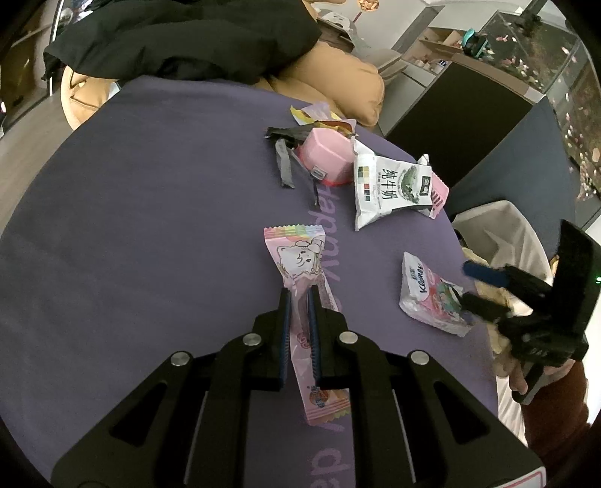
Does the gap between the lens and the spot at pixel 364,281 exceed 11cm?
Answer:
yes
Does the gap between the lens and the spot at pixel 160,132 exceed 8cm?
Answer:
yes
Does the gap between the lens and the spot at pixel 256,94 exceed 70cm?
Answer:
no
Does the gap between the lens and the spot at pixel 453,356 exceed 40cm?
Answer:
no
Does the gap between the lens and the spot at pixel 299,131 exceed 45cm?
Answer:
no
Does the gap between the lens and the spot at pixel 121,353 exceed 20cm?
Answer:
no
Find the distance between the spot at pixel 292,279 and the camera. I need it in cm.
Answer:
The spot at pixel 292,279 sits about 11.9cm away.
